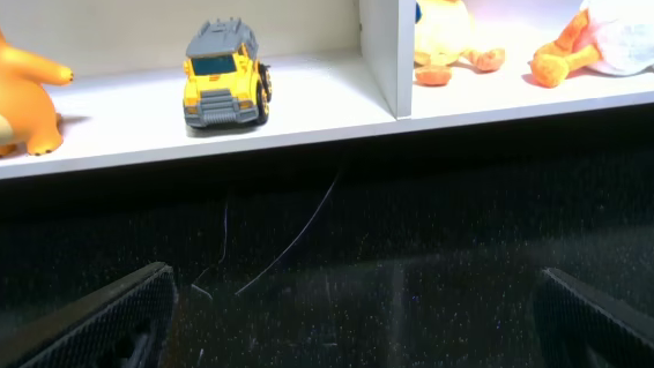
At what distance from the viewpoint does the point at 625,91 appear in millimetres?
301

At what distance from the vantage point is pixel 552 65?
31.3 cm

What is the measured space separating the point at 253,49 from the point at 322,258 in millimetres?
186

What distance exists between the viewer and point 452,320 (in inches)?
10.00

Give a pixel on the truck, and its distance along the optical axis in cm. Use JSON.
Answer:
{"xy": [227, 75], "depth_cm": 28.1}

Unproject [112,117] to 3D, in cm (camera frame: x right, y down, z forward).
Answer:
(-19.9, -6.2, 34.6)

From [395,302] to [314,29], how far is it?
325 millimetres

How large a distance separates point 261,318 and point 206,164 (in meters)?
0.23

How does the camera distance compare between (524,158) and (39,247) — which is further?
(524,158)

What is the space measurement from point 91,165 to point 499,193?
357mm

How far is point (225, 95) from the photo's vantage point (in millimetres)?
277

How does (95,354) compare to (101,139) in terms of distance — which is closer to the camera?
(95,354)

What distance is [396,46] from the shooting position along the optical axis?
271 mm

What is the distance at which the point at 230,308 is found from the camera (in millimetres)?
276

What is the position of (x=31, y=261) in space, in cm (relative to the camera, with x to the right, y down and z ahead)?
(-26.3, 6.9, 33.4)

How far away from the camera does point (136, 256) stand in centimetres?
32.8

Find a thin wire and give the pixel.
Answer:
(297, 238)

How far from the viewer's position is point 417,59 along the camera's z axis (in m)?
0.36

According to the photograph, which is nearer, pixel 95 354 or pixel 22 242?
pixel 95 354
